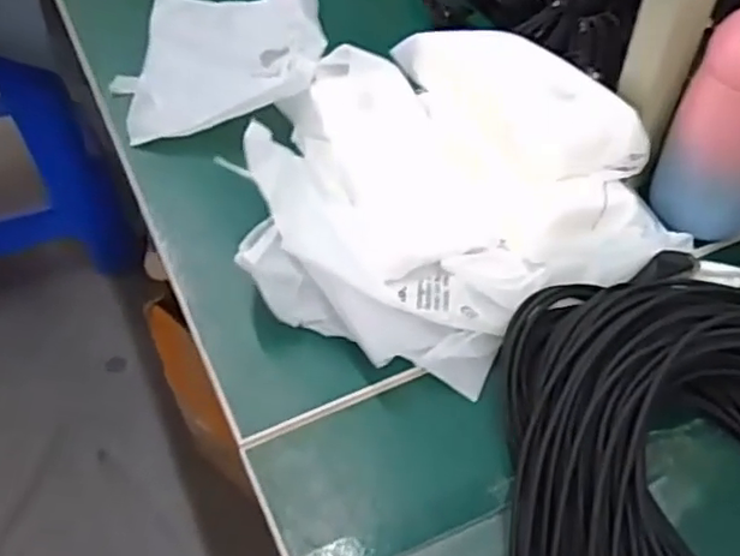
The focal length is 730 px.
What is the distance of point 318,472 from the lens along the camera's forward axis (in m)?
0.409

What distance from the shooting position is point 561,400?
37.9 centimetres

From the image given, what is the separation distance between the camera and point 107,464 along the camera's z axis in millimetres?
1213

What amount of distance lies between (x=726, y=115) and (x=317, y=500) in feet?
1.109

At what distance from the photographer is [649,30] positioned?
0.447 metres

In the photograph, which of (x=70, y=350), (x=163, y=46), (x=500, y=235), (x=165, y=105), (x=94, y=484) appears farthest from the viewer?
(x=70, y=350)

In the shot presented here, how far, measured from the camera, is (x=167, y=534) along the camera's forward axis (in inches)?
48.68

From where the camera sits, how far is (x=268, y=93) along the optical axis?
22.02 inches

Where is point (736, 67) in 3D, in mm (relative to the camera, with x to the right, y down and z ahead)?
(219, -125, 419)

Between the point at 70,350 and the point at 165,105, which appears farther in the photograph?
the point at 70,350

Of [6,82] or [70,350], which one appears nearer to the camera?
[6,82]

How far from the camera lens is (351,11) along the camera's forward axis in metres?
0.888

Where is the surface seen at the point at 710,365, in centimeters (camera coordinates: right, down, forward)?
(19.2, 5.0, 39.2)

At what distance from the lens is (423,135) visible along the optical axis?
1.750ft

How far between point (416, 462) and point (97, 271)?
1.146 m

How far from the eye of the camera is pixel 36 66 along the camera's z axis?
1.197 meters

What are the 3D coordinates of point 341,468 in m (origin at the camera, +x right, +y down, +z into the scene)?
(-0.015, 0.108, 0.411)

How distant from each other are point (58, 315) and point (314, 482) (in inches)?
44.42

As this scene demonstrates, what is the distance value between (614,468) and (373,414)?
143 millimetres

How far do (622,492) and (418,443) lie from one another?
0.123 m

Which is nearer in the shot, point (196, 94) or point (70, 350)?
point (196, 94)

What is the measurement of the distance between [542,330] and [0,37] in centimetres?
104.6

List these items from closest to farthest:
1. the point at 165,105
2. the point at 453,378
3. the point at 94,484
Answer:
the point at 453,378 → the point at 165,105 → the point at 94,484
